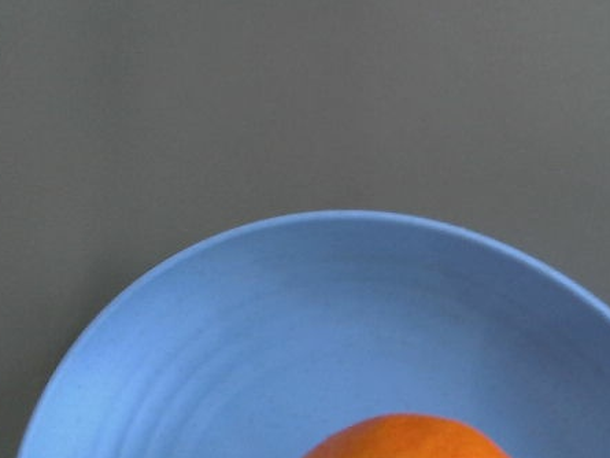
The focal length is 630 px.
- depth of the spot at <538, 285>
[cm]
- Its depth is about 17.7 cm.
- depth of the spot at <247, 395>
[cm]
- Its depth is about 21.9 cm.
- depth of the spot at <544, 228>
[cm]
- Its depth is about 19.9 cm.
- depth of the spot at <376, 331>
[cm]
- Its depth is about 20.5 cm.
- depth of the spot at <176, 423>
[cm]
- Its depth is about 22.2 cm.
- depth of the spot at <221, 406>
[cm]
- Its depth is about 22.1 cm.
